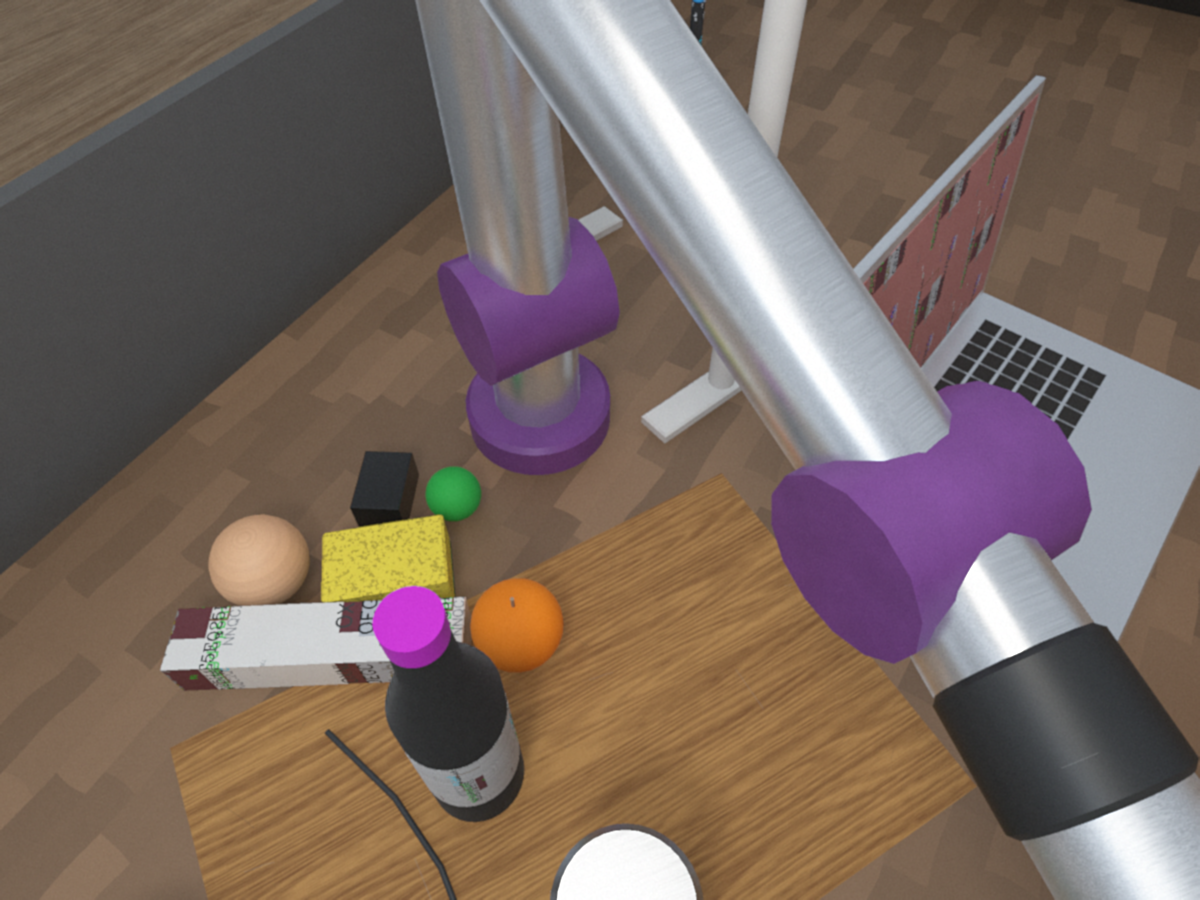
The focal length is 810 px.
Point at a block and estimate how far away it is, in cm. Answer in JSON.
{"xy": [384, 488], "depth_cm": 62.0}
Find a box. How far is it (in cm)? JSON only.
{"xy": [285, 645], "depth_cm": 53.7}
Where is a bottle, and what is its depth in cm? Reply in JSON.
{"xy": [448, 708], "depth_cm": 38.0}
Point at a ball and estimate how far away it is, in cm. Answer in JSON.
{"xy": [259, 561], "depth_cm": 55.1}
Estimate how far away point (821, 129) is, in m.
0.96
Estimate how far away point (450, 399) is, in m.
0.71
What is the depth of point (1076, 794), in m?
0.28
